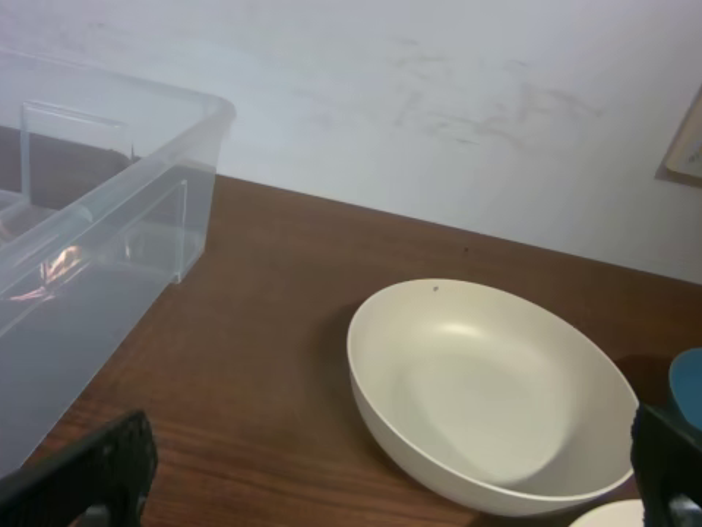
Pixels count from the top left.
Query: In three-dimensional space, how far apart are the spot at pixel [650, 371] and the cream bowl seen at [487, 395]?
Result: 18.8 centimeters
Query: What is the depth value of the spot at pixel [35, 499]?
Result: 6.9 centimeters
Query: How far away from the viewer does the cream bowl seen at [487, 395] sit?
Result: 35.8 centimeters
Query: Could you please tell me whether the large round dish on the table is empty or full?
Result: It is empty.
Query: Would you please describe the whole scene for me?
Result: A cream bowl sits on a dark brown wooden surface against a scuffed white wall, with a clear plastic bin to the left. Part of a blue object and part of another cream item show at the right and bottom edges. Two dark gripper fingers are visible in the lower corners.
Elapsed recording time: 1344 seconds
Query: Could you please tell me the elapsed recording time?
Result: 1344 seconds
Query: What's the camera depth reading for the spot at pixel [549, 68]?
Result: 52.6 centimeters
